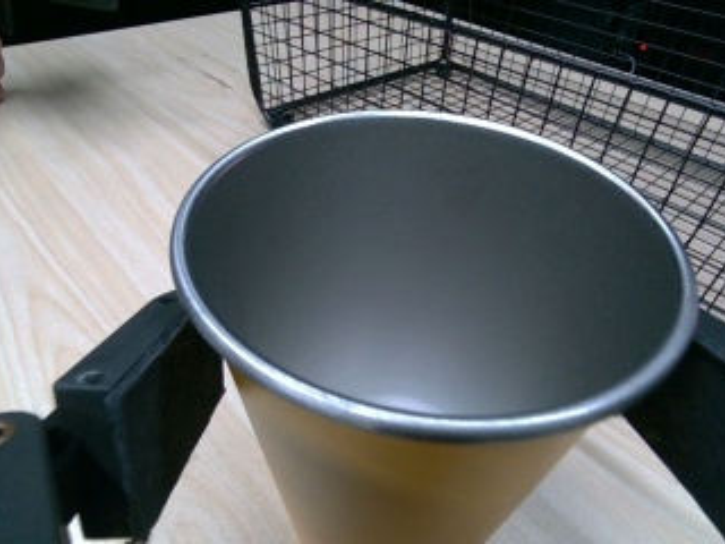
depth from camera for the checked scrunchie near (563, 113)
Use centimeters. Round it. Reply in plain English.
I don't see the checked scrunchie anywhere in the frame.

Where in the image do you see the cup, and how far from the camera (in centimeters)?
(436, 270), 12 cm

Pick the farther one: pixel (517, 259) or pixel (667, 420). Reply in plain English.
Pixel (517, 259) is the farther one.

